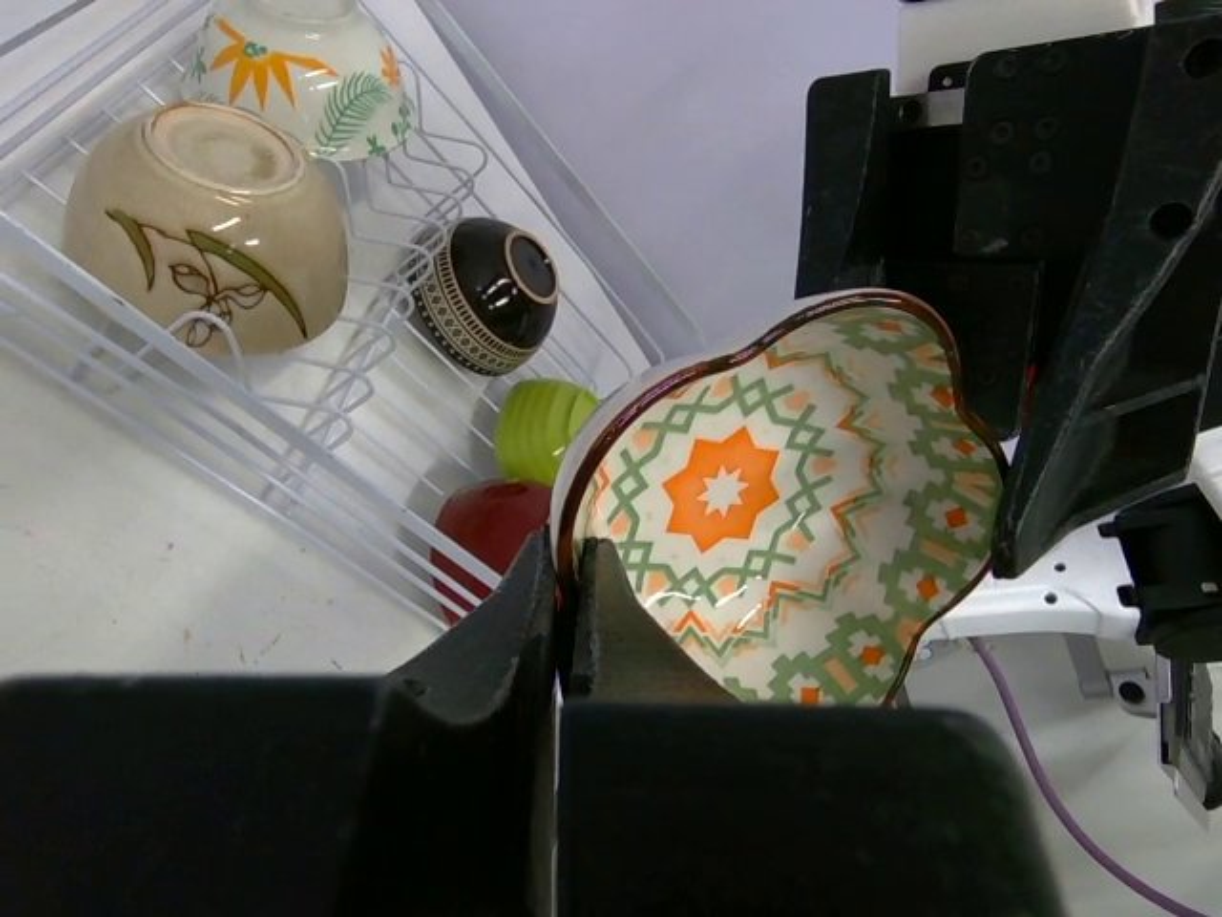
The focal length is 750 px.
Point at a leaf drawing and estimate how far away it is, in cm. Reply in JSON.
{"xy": [354, 100], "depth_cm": 38.0}
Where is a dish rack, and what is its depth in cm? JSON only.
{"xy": [346, 434], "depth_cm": 43.3}
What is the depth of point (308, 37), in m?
0.365
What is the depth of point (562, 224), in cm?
74.9
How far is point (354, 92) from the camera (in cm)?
37.9
